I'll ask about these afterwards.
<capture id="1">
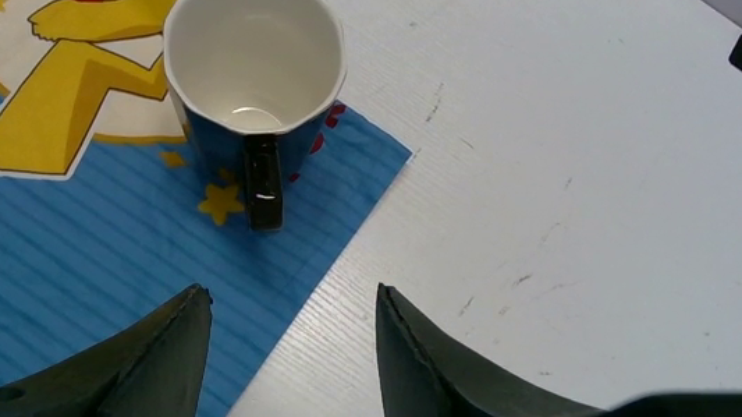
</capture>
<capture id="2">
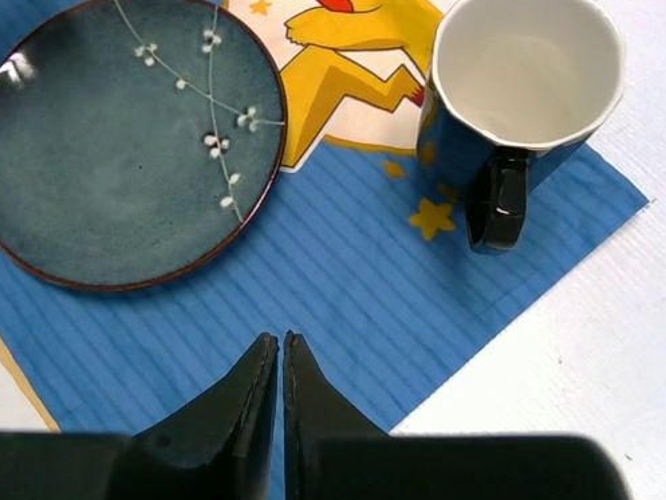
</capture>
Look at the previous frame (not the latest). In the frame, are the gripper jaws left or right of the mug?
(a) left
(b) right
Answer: (b) right
